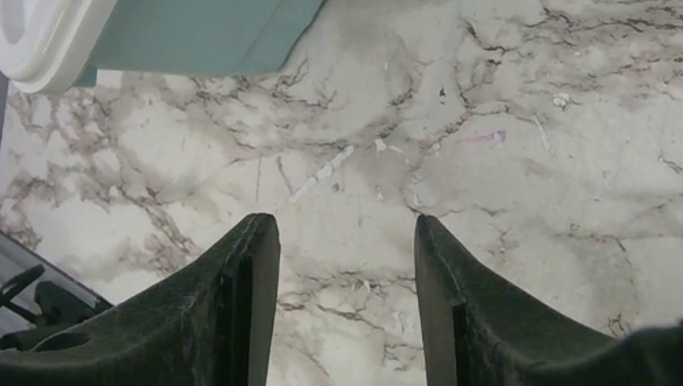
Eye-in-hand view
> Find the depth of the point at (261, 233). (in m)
Approximately 0.130 m.
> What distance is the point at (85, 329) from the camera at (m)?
Approximately 0.083 m.
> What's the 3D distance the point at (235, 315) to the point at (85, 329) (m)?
Approximately 0.028 m.
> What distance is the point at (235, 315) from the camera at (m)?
Approximately 0.106 m.
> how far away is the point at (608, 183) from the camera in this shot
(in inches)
Approximately 9.7 in.
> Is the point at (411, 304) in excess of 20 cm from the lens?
Yes.
